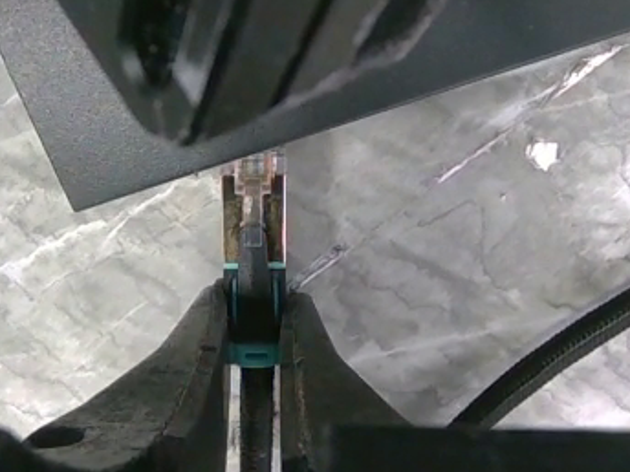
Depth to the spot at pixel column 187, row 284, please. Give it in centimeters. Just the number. 15.5
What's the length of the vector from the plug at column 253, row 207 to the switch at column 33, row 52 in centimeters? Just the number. 4.5
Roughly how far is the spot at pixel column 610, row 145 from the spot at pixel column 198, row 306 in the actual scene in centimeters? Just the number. 8.4
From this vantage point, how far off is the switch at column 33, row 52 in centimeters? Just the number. 11.4
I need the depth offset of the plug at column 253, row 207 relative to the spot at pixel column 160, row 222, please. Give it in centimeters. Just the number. -2.2
